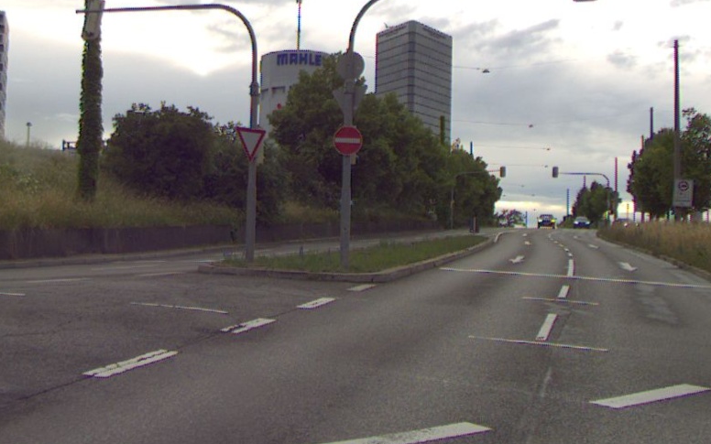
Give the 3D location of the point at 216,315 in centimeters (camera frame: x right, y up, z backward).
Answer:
(-178, -115, -1147)

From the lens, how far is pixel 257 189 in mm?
41453

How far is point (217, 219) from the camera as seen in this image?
122 feet

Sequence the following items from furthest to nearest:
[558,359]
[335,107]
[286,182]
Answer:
[335,107] → [286,182] → [558,359]

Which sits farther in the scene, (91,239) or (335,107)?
(335,107)

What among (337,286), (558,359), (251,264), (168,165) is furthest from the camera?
(168,165)

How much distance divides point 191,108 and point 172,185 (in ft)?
10.5

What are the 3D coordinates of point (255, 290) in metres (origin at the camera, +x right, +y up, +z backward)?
(-1.64, -1.07, -14.57)

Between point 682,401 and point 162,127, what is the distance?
29926 mm

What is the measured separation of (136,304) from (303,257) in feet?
26.5

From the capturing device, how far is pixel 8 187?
2757cm

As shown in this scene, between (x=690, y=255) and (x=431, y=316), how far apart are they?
63.7 ft

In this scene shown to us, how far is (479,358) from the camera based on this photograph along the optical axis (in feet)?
31.0

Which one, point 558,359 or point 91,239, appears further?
point 91,239

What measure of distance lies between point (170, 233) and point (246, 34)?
1429 centimetres

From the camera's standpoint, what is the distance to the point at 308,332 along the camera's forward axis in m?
10.5

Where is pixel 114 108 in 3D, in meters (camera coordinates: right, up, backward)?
(-10.19, 4.63, -37.07)

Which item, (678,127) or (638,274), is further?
(678,127)

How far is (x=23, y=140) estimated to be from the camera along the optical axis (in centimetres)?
3900

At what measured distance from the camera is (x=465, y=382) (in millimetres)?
8278

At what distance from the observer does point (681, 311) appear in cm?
1518

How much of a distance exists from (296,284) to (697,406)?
8.57 m

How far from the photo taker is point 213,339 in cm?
972
